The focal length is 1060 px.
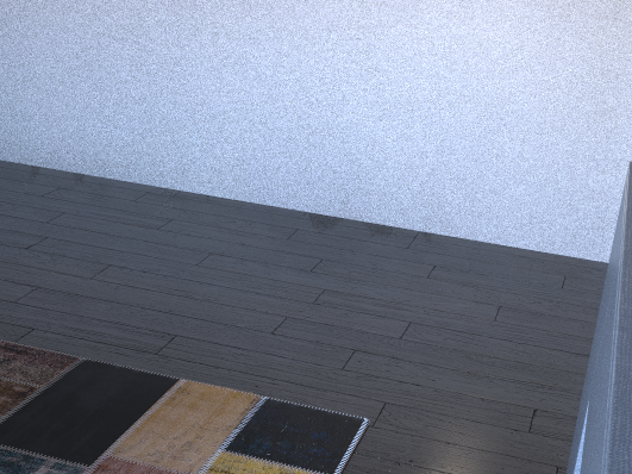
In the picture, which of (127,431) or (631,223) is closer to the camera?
(631,223)

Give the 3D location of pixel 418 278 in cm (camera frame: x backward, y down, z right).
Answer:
(-378, 15, 37)

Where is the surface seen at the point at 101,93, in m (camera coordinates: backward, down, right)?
(-4.58, -0.61, -0.92)

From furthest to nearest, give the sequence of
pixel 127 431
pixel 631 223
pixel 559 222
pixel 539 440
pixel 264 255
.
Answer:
1. pixel 559 222
2. pixel 264 255
3. pixel 539 440
4. pixel 127 431
5. pixel 631 223

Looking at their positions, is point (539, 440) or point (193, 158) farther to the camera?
point (193, 158)

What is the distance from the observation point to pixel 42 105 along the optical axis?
184 inches

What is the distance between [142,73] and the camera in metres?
4.50

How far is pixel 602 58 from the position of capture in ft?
13.0

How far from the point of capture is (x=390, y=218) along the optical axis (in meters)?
4.36

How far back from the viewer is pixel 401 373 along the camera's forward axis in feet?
9.80

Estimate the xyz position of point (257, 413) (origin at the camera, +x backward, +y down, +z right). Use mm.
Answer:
(-2651, 448, -148)

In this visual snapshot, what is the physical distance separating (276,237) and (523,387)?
55.2 inches

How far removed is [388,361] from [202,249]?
107cm

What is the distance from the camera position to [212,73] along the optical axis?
4.41m

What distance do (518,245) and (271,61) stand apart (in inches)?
48.8

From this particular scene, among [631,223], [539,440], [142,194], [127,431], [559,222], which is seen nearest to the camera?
[631,223]

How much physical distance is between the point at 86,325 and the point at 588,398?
186 centimetres

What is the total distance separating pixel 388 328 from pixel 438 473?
2.90 ft

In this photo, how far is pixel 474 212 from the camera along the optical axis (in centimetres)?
425

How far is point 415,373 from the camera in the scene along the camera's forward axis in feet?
9.83

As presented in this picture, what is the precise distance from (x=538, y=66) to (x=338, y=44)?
782 millimetres

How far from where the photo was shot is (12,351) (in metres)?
2.87

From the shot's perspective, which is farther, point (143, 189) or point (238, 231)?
point (143, 189)
